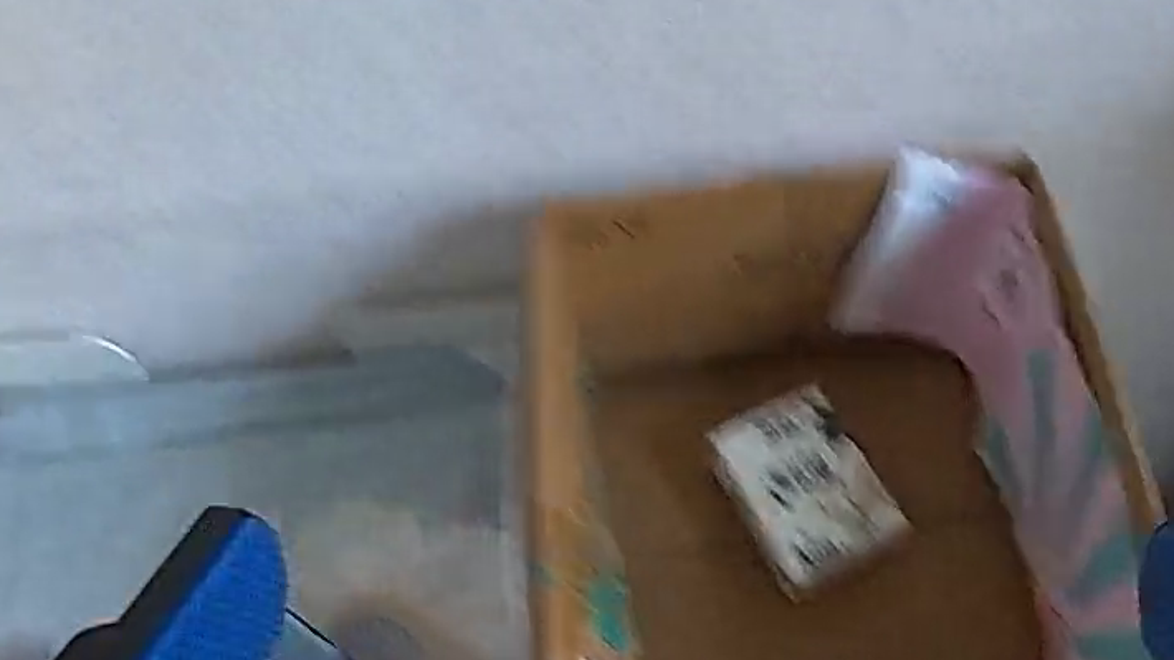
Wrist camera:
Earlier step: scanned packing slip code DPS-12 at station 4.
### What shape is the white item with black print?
Roughly rectangular.

### depth from camera for the small white printed carton at <807, 493>
A rough figure will do. Reply in plain English.
The small white printed carton at <807, 493> sits about 323 millimeters away.

### How much jaw opening does the small white printed carton at <807, 493> require? A rough figure will do. Reply in plain English.
It's about 46 millimeters across.

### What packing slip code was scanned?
The packing slip code scanned was DPS-12.

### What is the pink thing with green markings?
It looks like a pink plastic package or bag with a green pattern.

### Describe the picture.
A blurry view shows an open brown box holding a white item with dark print and a pink package, beside a clear container, with blue gripper tips at the edges.

